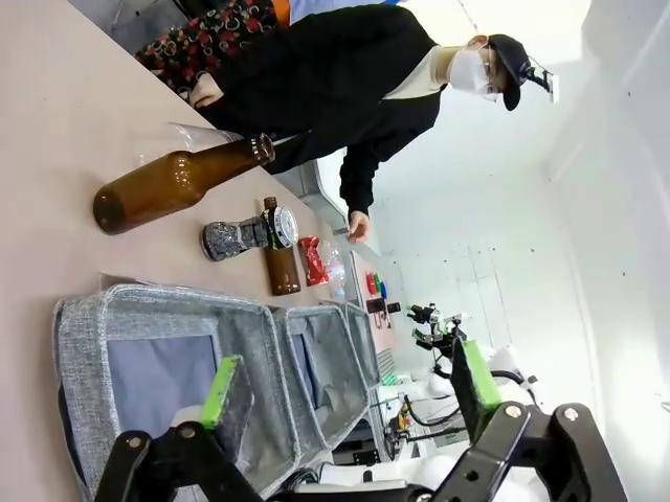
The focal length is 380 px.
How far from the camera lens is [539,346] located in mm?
3228

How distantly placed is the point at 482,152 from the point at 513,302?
1.465 m

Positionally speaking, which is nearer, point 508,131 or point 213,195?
point 213,195

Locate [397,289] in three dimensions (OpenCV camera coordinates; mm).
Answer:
(620, 327, 3780)

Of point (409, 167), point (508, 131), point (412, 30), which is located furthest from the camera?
point (409, 167)

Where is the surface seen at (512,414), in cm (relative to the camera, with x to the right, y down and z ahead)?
(4.7, 4.2, 8.8)

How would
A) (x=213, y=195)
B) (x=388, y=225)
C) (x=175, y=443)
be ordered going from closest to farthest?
(x=175, y=443)
(x=213, y=195)
(x=388, y=225)

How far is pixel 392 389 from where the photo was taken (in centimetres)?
206.3

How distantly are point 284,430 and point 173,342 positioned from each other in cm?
18.5

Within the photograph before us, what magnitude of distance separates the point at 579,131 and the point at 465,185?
4.651ft

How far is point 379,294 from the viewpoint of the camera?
2.544 metres

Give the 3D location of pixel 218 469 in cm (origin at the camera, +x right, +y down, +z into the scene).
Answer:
(-2.8, 5.1, 7.8)

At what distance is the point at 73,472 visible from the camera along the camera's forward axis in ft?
0.715

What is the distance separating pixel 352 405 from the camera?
0.740 m

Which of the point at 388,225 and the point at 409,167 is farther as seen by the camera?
the point at 388,225

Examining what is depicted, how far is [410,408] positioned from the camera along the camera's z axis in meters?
2.279

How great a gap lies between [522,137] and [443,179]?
941 mm

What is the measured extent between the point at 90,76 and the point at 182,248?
247 mm

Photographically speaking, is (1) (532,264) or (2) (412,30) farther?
(1) (532,264)

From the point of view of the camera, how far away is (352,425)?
59.6 centimetres

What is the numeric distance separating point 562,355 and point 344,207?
113.22 inches

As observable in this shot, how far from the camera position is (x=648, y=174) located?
1715 mm

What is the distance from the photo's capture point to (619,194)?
2135 mm
